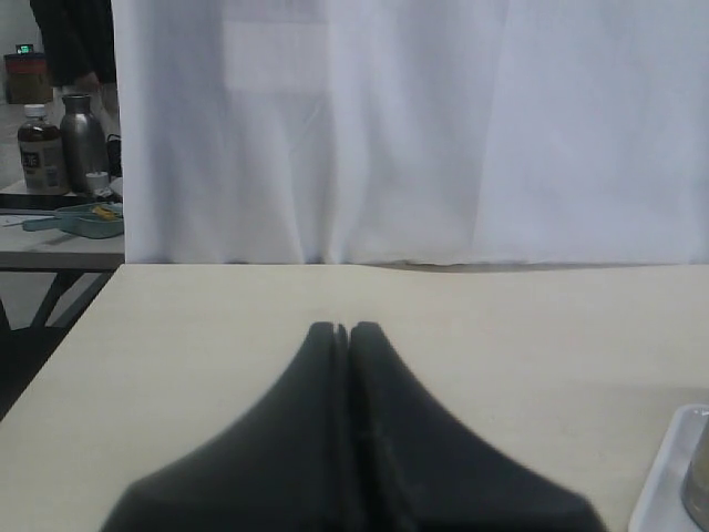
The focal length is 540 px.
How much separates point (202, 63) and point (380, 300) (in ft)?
1.067

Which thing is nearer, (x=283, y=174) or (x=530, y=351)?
(x=530, y=351)

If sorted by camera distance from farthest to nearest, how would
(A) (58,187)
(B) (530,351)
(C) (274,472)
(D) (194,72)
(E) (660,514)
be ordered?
(A) (58,187), (D) (194,72), (B) (530,351), (E) (660,514), (C) (274,472)

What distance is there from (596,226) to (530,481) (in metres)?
0.703

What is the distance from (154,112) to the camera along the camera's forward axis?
23.87 inches

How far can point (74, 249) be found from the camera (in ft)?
2.318

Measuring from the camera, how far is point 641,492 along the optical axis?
0.369 m

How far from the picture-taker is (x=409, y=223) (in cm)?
67.4

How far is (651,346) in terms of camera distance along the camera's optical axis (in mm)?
549

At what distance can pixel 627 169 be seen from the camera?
0.674 m

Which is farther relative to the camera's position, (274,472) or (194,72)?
(194,72)

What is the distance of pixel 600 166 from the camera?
66.9cm

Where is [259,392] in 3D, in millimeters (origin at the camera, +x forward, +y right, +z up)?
(461, -78, -128)

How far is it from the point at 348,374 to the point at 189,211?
584 millimetres

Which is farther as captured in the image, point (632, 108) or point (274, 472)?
point (632, 108)

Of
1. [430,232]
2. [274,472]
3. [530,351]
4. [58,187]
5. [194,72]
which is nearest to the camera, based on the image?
[274,472]

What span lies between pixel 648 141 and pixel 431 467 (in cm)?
70.8

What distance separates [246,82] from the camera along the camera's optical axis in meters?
0.602

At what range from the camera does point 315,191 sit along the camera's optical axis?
653mm

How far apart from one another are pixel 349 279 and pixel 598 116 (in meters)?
0.351

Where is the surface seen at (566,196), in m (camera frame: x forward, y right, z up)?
(0.679, 0.265, 0.054)

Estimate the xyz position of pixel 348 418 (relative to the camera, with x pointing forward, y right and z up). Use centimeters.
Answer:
(10.8, -0.1, -3.5)

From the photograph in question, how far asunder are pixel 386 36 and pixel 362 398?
56.6 cm
